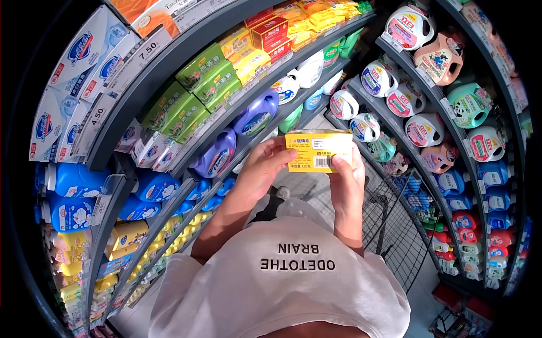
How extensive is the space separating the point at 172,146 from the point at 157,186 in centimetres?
15.8

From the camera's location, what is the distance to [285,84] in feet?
2.218

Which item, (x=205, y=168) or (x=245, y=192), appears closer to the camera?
(x=245, y=192)

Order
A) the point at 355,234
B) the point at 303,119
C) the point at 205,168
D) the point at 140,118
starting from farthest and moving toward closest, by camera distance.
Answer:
the point at 303,119 → the point at 205,168 → the point at 355,234 → the point at 140,118

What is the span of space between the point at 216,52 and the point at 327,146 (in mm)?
260

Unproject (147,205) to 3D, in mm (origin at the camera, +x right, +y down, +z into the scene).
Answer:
(-414, 97, 456)

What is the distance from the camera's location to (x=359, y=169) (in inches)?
10.04

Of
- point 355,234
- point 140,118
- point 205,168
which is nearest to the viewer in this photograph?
point 140,118

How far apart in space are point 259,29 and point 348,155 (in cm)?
35.2

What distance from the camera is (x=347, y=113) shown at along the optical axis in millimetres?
1084

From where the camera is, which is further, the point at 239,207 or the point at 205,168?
the point at 205,168

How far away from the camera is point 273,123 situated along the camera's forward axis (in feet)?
2.679

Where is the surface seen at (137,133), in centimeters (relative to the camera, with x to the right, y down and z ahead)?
(-28.7, -9.0, 27.5)

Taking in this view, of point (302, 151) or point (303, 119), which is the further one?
point (303, 119)

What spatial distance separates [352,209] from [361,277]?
113 millimetres

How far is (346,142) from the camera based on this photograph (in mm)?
232

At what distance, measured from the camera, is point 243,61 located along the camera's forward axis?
1.174ft

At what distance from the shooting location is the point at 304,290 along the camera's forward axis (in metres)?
0.172

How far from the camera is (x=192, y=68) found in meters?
0.240

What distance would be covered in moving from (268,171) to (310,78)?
0.696m

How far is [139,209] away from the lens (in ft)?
1.415

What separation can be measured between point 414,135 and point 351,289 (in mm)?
990

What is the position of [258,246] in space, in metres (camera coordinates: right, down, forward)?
(-0.020, 0.095, 0.219)
